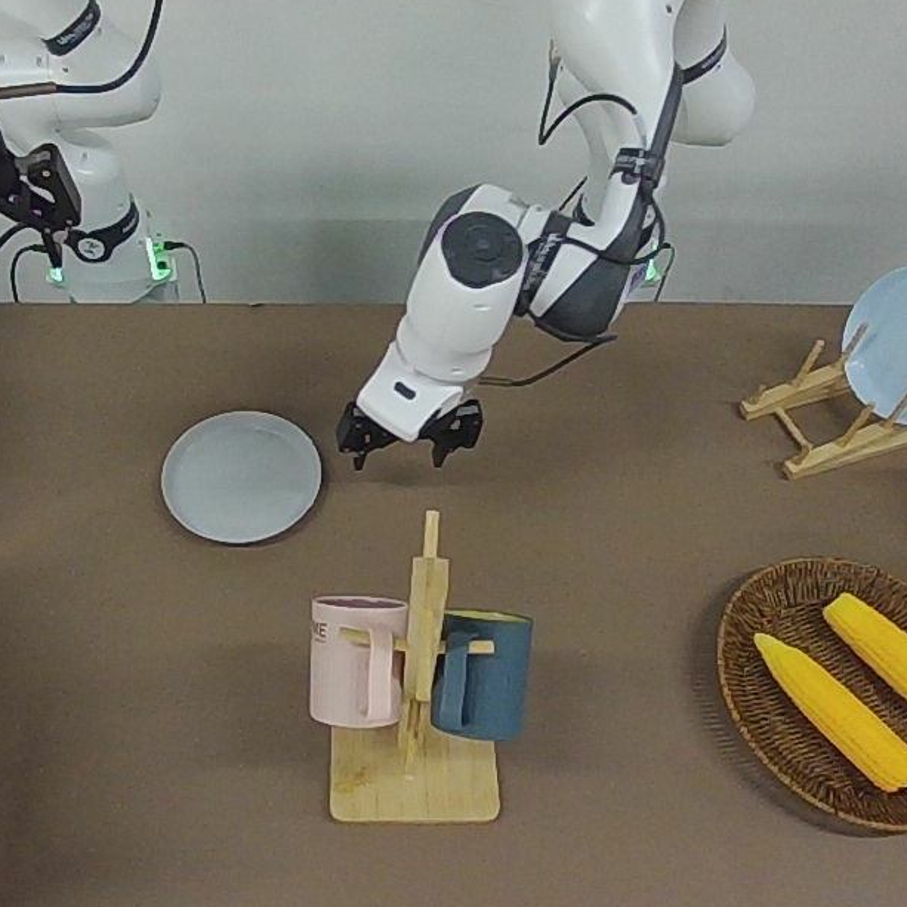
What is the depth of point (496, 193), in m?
0.798
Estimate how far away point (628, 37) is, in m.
0.769
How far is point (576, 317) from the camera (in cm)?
79.3
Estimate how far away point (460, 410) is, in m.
0.945
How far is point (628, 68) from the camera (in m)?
0.776
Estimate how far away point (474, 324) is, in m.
0.747
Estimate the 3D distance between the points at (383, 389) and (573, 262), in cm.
19.8
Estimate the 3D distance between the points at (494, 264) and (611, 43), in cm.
23.4
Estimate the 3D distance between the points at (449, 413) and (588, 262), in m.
0.195
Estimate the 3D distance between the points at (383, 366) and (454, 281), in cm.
13.4
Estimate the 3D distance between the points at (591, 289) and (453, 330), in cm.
13.0
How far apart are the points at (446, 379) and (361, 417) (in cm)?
13.1
